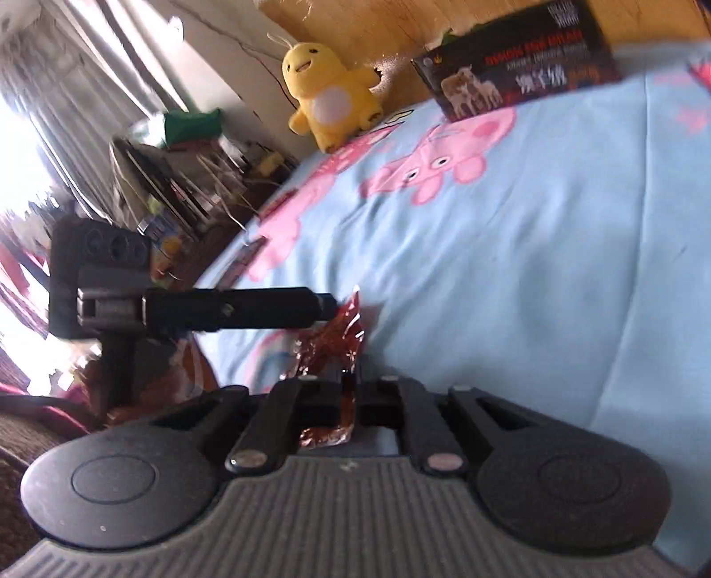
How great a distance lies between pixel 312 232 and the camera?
33.9 centimetres

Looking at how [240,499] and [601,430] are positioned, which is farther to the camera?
[601,430]

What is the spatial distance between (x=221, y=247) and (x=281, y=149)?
0.305m

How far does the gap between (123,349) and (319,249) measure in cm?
18.7

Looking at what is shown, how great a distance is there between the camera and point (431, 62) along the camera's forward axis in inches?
10.46

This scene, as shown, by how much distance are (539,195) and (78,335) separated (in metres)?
0.284

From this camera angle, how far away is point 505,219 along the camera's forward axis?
0.521ft

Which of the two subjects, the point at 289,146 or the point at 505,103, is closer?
the point at 505,103

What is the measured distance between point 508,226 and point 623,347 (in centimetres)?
9.2

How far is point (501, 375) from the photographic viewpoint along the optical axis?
10.8 cm

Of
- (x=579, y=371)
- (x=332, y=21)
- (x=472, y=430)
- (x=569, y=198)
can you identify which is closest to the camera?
(x=472, y=430)

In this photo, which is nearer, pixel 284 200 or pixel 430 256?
pixel 430 256

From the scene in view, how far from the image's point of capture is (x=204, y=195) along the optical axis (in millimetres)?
801

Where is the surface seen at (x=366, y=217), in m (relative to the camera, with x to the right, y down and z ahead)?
(0.017, -0.057, 0.274)

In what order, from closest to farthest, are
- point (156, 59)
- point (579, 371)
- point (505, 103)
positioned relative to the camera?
1. point (579, 371)
2. point (505, 103)
3. point (156, 59)

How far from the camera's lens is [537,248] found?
0.433 ft

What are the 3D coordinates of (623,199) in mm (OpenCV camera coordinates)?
(127, -39, 108)

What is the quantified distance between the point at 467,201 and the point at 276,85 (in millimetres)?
770

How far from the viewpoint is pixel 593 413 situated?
7.5 centimetres

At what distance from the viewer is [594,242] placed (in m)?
0.110

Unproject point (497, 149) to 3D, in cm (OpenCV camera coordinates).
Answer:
(11.2, -10.1, 21.3)

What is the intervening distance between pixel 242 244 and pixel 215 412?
50.5cm

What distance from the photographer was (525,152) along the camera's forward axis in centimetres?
18.6
